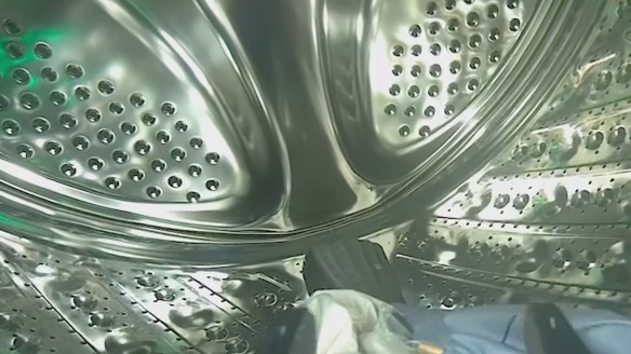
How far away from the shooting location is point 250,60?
36.6 cm

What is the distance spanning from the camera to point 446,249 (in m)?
0.40

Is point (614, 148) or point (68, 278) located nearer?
point (614, 148)

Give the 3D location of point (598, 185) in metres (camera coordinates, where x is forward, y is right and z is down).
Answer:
(0.321, 0.185, 0.004)

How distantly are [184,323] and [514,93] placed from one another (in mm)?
297

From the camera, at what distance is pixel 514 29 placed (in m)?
0.39

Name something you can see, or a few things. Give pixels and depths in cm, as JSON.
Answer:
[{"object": "steel perforated drum", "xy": [68, 120], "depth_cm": 39.8}]

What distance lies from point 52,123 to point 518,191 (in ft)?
1.07

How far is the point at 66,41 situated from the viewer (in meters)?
0.36

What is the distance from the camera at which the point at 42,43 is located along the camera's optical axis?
0.37 m

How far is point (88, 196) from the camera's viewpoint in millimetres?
426

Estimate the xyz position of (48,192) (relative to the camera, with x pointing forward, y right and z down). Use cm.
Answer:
(41.7, -18.5, 1.3)

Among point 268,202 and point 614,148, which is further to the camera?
point 268,202

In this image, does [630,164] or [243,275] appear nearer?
[630,164]

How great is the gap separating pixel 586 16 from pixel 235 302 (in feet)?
1.10

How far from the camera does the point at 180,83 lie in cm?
38.2

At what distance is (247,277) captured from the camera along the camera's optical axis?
43.6 cm

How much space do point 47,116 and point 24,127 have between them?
0.69 inches
